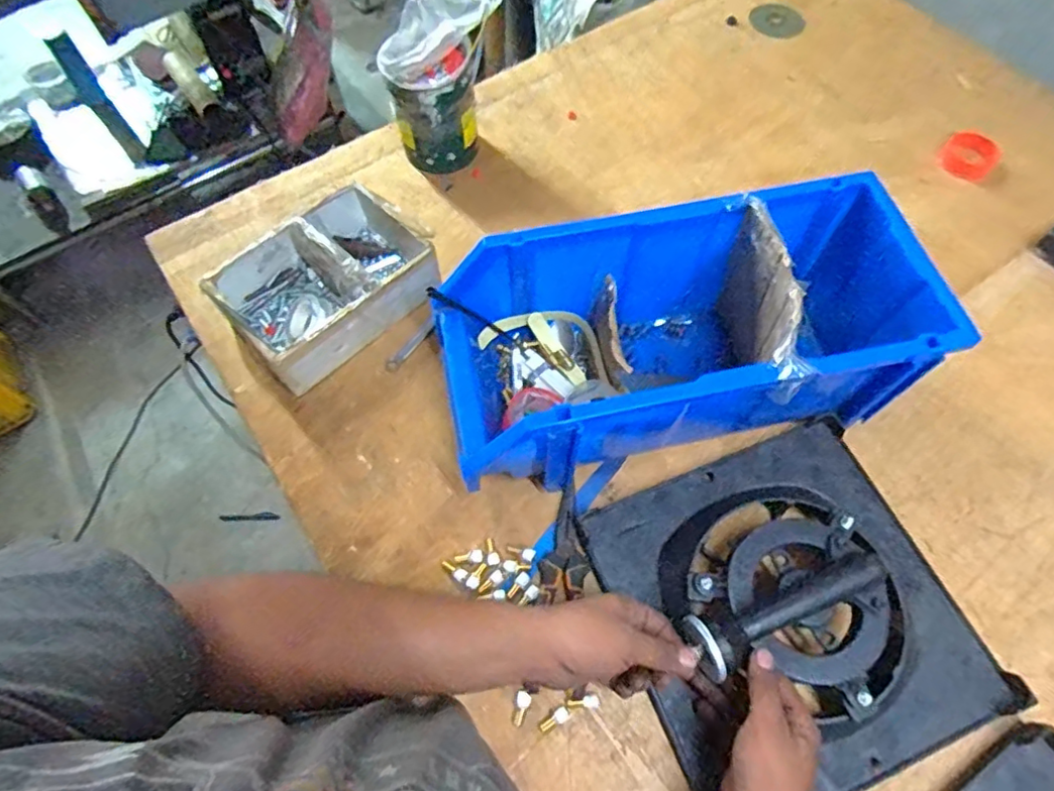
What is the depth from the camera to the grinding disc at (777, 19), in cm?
98.2
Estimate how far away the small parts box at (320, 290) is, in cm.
69.2
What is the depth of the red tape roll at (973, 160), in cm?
82.8
